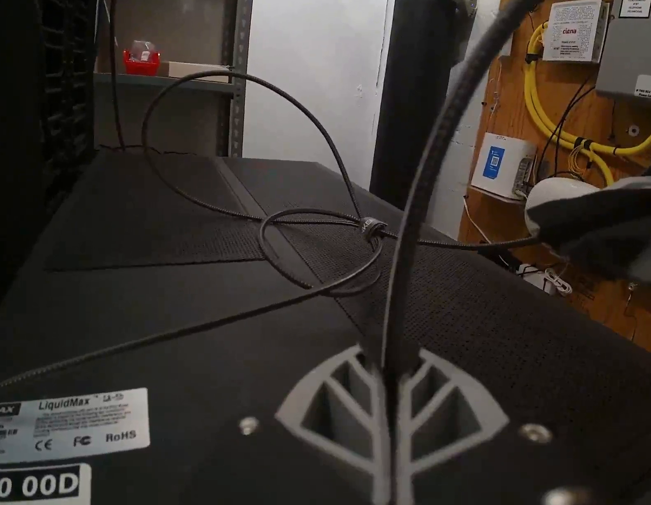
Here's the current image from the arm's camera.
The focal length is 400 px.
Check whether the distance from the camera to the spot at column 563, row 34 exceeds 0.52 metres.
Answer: yes
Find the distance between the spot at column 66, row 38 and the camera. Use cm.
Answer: 42.3 centimetres
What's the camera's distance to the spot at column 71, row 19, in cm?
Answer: 43.2 centimetres
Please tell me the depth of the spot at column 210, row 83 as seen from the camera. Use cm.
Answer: 125.7 centimetres
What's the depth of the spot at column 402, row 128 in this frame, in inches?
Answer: 63.5 inches
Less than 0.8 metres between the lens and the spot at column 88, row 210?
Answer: yes
